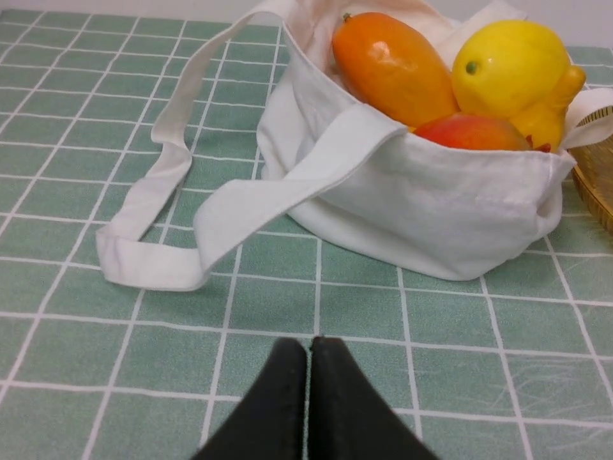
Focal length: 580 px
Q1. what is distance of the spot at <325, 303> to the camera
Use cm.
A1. 31.8 centimeters

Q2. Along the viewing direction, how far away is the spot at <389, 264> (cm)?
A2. 34.5 centimeters

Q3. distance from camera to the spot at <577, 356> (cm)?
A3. 30.2 centimeters

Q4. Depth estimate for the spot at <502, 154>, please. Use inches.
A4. 10.6 inches

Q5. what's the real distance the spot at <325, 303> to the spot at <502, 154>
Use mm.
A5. 120 millimeters

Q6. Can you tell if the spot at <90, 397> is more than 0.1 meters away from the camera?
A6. yes

